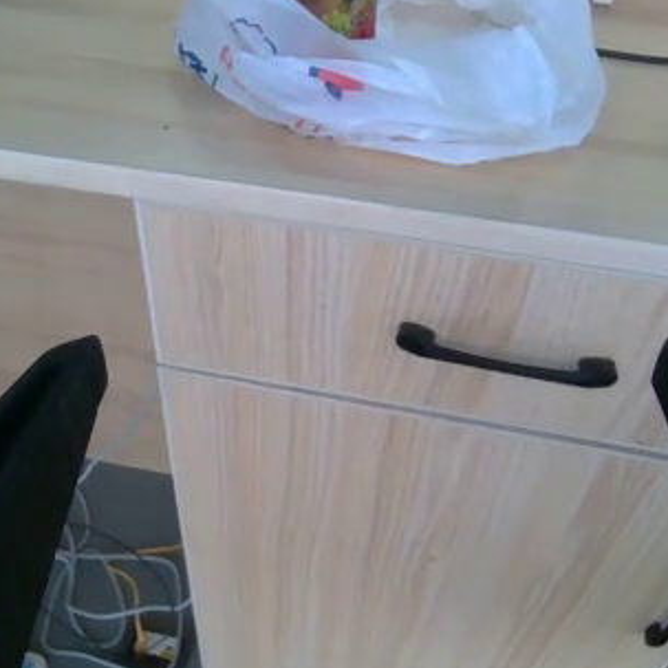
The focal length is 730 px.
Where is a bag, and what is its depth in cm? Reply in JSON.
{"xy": [472, 87], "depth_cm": 34.5}
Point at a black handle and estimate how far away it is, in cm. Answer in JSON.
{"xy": [594, 375], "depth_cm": 41.9}
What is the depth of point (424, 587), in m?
0.627
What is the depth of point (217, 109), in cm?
45.2
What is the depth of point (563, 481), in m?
0.502
